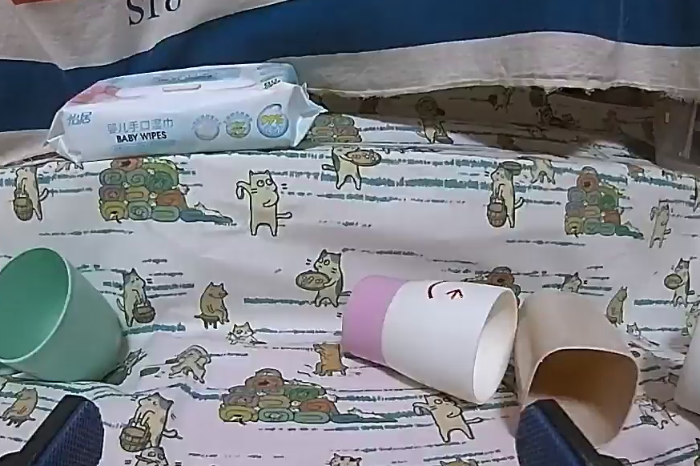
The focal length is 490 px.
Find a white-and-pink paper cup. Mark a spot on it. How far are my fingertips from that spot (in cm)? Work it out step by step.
Where the fingertips would meet: at (304, 386), depth ≈ 13.1 cm
White-and-pink paper cup: at (444, 335), depth ≈ 29.4 cm
Forward = object depth - fingertip depth = 29.4 - 13.1 = 16.3 cm
Right of the fingertips ≈ 8.6 cm
Down from the fingertips ≈ 1.3 cm
Straight-line distance = √(forward² + right² + down²) = √(16.3² + 8.6² + 1.3²) = 18.5 cm
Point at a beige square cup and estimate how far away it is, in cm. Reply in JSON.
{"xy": [573, 328], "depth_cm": 26.6}
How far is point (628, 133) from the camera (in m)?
0.527
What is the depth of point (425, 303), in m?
0.312
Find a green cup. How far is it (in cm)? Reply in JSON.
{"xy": [61, 339], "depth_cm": 30.3}
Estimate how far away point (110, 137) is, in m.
0.357
